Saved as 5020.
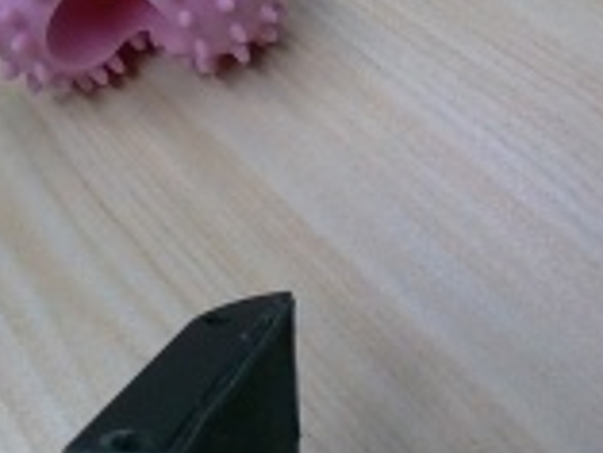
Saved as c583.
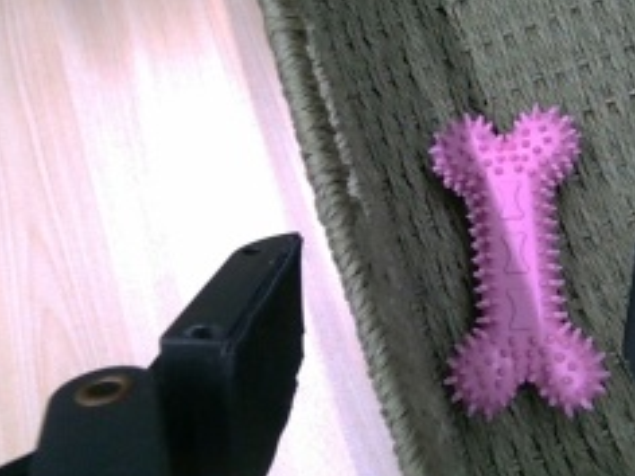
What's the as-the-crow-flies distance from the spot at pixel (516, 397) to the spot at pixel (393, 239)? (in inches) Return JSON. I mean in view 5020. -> {"result_in": 1.4}
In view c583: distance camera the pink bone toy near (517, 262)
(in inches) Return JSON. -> {"result_in": 8.2}
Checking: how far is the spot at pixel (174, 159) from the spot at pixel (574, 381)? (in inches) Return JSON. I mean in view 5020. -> {"result_in": 3.3}
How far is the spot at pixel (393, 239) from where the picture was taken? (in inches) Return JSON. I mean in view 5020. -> {"result_in": 5.6}
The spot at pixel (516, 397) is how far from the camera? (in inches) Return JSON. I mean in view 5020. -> {"result_in": 4.8}
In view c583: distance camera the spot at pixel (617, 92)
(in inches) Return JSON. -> {"result_in": 9.2}
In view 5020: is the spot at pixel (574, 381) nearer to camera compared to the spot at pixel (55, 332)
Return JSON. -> {"result": true}
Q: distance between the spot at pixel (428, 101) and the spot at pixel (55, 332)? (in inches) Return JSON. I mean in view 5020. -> {"result_in": 3.0}
